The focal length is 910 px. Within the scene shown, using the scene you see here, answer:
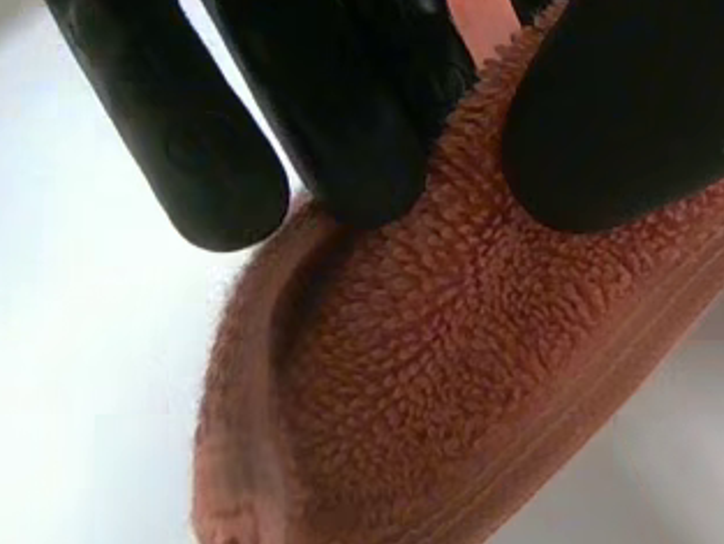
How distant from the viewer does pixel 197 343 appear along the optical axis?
339mm

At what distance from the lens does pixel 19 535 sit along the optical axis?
0.324 metres

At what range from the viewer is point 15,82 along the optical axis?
2.029 ft

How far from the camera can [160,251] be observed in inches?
15.32

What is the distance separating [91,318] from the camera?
15.13 inches

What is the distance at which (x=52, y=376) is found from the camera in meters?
0.373

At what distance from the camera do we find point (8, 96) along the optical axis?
0.604 meters

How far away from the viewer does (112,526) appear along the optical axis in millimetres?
301

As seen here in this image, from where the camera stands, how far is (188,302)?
1.173ft
